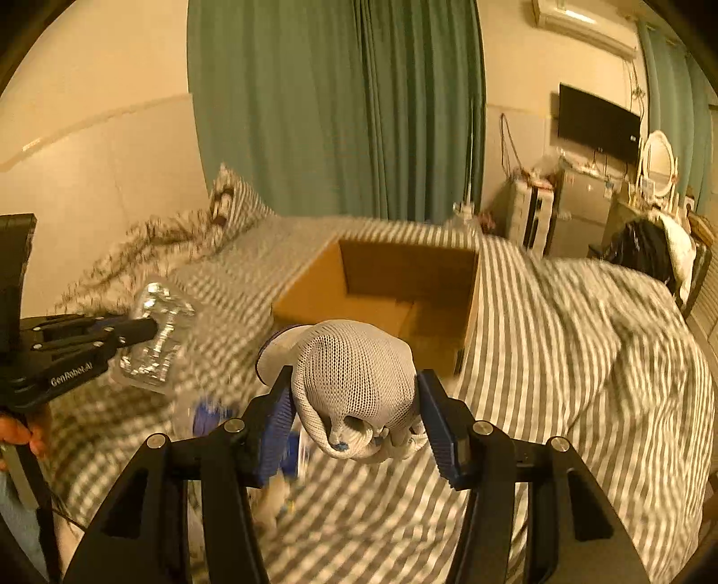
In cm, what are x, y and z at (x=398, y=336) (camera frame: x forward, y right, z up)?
(39.4, 5.7, -5.1)

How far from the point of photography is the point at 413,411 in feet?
0.341

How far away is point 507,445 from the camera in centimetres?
6.3

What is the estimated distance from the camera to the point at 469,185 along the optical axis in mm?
1968

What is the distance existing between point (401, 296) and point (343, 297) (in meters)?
0.100

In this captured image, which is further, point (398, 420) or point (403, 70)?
point (403, 70)

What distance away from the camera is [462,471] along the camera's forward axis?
0.062 meters

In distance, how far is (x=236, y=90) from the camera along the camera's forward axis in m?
0.816

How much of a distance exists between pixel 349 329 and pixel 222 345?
1.224 feet

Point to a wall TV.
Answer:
[597,121]

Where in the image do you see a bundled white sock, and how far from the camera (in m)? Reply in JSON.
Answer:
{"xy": [355, 373], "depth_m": 0.103}

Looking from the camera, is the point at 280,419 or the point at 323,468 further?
the point at 323,468

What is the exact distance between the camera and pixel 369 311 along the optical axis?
44.6cm

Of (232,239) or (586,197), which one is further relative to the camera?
(586,197)

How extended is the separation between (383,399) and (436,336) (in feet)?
0.982

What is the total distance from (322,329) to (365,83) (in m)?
2.383

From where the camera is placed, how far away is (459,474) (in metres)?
0.062

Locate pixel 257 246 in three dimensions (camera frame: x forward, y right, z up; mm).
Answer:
(682, -264, 143)

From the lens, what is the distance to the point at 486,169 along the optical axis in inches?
70.96

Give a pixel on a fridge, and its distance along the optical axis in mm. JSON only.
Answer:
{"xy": [579, 211], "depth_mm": 1292}
